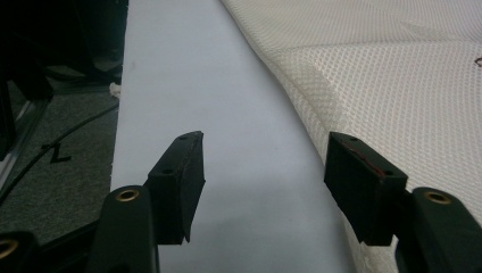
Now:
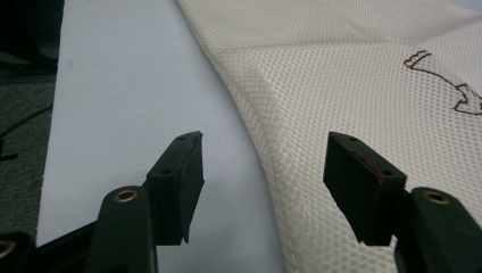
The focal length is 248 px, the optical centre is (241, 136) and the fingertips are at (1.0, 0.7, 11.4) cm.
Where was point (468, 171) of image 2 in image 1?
out of view
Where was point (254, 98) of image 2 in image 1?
[312, 95]
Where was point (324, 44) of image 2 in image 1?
[383, 43]
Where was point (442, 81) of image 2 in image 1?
out of view
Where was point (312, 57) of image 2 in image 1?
[371, 56]
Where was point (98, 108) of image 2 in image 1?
[159, 105]
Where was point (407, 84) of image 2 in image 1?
[480, 84]
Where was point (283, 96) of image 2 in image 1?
[342, 94]
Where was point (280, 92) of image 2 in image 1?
[338, 90]
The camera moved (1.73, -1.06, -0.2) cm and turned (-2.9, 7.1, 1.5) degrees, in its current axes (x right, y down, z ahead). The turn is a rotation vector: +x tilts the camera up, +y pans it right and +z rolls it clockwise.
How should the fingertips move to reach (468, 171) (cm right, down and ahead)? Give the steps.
Match in image 1: out of view, so can't triangulate
Estimated depth ≈ 16.2 cm
Right of the camera ≈ 15.1 cm
Down from the camera ≈ 2.3 cm
From the fingertips = (right, down, depth) − fingertips = (15.1, 2.3, 16.2) − (1.0, 0.7, 11.4) = (14.1, 1.6, 4.8) cm
Between the fingers? no
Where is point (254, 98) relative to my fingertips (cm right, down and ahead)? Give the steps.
Match in image 1: (312, 95)
Lens distortion: small
Without the rotation = (312, 95) rotated by (2.9, -7.1, -1.5) degrees = (279, 82)
Parallax in x = 279 − 254 = 25 px
Pixels from centre = 279 − 241 = 38 px
Depth = (focal length × move right − pixels from centre × move ahead) / parallax = (248 × 1.73 − 38 × (-0.2)) / 25 = (429.04 − (-7.6)) / 25 = 436.64 / 25 = 17.5 cm
Right of the camera = (x − centre x) × depth / focal length = (254 − 241) × 17.5 / 248 = 0.9 cm
Down from the camera = (y − centre y) × depth / focal length = (98 − 136) × 17.5 / 248 = -2.7 cm
From the fingertips = (right, down, depth) − fingertips = (0.9, -2.7, 17.5) − (1.0, 0.7, 11.4) = (-0.1, -3.4, 6.1) cm
Between the fingers? no
